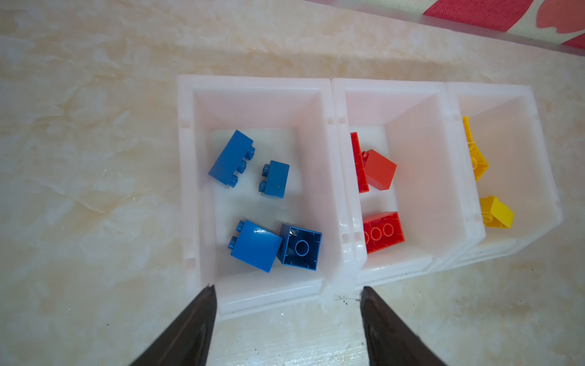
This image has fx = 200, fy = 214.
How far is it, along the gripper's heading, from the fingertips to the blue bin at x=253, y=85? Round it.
Projected onto the approach axis, the distance from the fingertips to the blue bin at x=253, y=85 comes to 11 cm.

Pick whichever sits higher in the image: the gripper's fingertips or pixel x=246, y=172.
Pixel x=246, y=172 is higher in the image.

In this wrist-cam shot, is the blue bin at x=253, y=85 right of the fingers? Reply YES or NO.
NO

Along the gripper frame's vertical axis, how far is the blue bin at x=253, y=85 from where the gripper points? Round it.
In gripper coordinates, the vertical correction needed to align with the blue bin at x=253, y=85 is 8 cm up.

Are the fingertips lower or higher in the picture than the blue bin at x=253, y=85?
The fingertips are lower in the picture.

